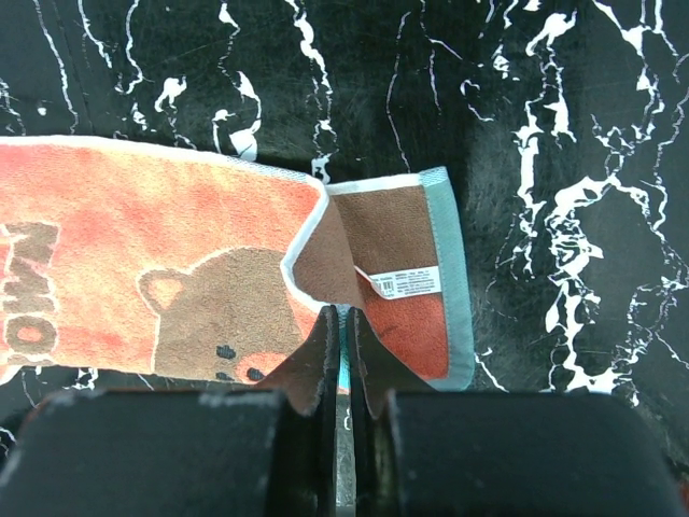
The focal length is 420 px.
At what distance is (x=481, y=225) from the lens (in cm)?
22.0

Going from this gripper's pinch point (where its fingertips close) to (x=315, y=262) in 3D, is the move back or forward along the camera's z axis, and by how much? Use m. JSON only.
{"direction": "forward", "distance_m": 0.047}

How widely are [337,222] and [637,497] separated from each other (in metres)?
0.195

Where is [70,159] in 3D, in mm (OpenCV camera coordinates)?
(-156, -58, 234)

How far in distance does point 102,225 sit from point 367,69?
17.4cm

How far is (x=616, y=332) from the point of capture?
0.747ft

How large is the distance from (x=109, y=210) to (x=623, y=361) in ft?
0.996

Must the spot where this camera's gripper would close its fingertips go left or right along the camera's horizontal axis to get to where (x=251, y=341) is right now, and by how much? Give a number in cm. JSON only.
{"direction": "left", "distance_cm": 5.6}

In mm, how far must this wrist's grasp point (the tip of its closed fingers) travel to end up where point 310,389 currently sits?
70

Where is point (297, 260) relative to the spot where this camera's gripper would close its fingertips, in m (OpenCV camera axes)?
(-0.021, -0.021, 0.038)

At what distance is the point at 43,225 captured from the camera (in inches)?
9.85

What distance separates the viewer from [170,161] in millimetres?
227

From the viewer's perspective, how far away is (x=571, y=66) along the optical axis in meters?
0.191

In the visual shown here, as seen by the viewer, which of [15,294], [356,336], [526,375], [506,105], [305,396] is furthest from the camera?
[15,294]

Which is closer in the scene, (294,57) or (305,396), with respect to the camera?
(305,396)

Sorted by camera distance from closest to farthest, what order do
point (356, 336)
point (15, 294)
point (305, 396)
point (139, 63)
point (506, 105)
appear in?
point (305, 396)
point (356, 336)
point (506, 105)
point (139, 63)
point (15, 294)

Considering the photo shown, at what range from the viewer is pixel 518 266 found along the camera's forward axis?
224mm

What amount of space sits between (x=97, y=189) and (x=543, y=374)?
27.7cm

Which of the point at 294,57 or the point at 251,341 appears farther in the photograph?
the point at 251,341

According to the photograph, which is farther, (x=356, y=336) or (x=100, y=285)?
(x=100, y=285)

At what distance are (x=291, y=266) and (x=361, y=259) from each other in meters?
0.053

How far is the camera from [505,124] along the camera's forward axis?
0.203m

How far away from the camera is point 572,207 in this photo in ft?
0.690

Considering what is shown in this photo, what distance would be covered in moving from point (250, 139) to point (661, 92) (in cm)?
19.8

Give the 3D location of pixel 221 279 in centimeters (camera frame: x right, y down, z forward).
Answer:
(-7.4, 0.9, 24.5)

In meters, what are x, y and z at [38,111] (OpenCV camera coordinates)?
(-0.177, -0.086, 0.237)

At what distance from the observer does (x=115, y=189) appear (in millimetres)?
236
